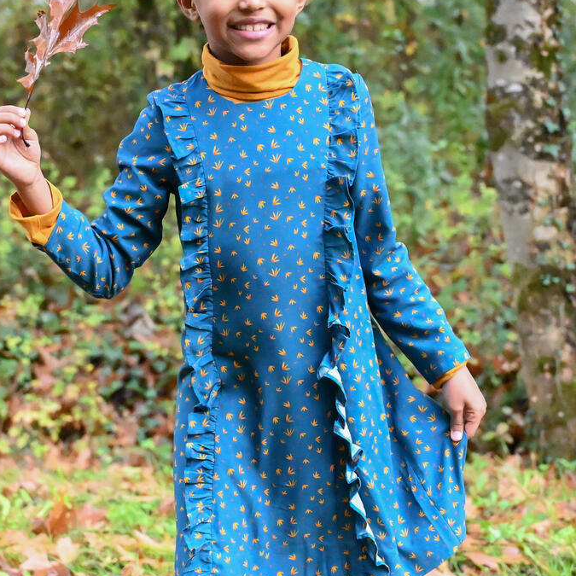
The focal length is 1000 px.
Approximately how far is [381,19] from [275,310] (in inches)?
280

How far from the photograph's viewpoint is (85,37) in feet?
31.3

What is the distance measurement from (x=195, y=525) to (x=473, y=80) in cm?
748

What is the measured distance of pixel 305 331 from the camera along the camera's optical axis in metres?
2.27

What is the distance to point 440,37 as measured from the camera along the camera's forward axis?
8.80m

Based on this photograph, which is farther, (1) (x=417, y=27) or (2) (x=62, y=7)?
(1) (x=417, y=27)

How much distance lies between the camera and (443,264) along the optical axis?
6.45 metres

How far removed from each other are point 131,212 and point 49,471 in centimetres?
303

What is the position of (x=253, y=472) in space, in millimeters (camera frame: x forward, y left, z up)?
(2263, 77, -414)

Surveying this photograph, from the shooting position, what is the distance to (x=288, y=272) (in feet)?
7.41

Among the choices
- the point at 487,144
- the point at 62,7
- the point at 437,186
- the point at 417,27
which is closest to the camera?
the point at 62,7

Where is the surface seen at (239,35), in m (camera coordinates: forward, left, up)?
(2.21, 0.11, 0.57)

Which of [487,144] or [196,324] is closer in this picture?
[196,324]

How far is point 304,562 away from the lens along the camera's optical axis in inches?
89.9

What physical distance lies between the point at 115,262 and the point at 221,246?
25cm

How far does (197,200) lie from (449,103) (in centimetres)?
619

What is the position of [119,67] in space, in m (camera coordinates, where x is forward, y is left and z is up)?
(9.10, 1.56, 2.04)

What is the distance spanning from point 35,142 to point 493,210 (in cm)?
499

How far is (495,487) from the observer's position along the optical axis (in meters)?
4.53

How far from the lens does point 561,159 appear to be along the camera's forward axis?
4839 millimetres

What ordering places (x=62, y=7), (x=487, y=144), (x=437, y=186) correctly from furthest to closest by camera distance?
1. (x=437, y=186)
2. (x=487, y=144)
3. (x=62, y=7)

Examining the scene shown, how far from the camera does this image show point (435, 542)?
7.72 feet

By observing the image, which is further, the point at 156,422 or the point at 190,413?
the point at 156,422
